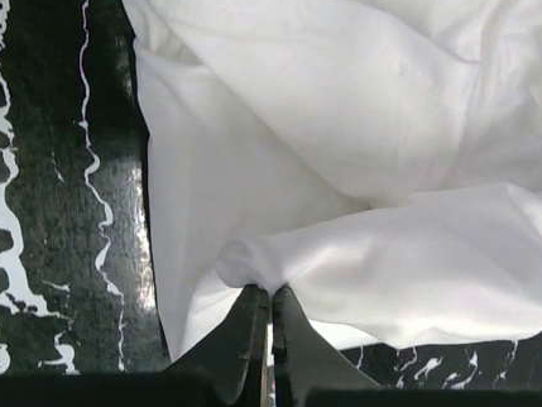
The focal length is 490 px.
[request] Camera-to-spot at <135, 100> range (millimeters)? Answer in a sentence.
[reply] By my estimate, the spot at <135, 100> is 193 mm from the camera.
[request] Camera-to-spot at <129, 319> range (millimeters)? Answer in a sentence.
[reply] By my estimate, the spot at <129, 319> is 229 mm from the camera.
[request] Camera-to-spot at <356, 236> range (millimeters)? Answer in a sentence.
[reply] By my estimate, the spot at <356, 236> is 162 mm from the camera.
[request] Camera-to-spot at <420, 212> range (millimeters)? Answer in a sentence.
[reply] By my estimate, the spot at <420, 212> is 180 mm from the camera.
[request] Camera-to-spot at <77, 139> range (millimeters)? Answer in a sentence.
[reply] By my estimate, the spot at <77, 139> is 191 mm from the camera.
